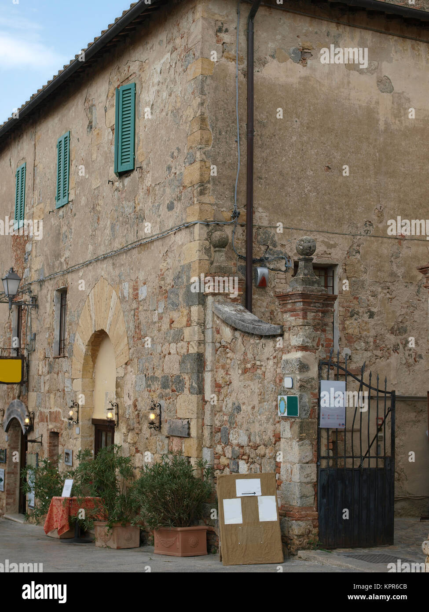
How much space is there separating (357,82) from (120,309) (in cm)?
470

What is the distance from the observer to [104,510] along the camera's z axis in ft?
35.1

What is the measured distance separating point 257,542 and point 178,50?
249 inches

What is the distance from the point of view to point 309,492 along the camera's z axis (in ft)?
26.7

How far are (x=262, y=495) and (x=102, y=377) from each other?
5251 millimetres

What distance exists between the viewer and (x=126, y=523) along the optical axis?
1020cm

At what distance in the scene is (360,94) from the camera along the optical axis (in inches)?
430

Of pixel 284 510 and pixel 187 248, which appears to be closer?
pixel 284 510

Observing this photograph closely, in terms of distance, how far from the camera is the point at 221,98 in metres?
9.97

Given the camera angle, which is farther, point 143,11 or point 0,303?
point 0,303

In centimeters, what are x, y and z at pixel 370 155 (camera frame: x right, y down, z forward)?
(215, -207, 1089)

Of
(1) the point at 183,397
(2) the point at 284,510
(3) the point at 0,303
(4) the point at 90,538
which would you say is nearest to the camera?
(2) the point at 284,510

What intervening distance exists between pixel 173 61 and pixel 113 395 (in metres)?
5.17

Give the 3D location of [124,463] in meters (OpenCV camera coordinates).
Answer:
(-1.24, 2.18, 10.95)

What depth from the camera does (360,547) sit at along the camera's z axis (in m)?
8.41

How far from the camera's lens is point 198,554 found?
29.6ft

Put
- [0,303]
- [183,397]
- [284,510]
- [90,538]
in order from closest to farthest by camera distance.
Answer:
1. [284,510]
2. [183,397]
3. [90,538]
4. [0,303]

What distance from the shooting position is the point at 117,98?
475 inches

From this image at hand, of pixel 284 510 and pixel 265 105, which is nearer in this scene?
pixel 284 510

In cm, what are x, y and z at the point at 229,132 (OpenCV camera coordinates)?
(19, -219, 998)

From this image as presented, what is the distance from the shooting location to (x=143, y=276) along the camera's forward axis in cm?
1112

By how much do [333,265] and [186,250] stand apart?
6.78 ft

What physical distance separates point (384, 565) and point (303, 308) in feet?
8.54
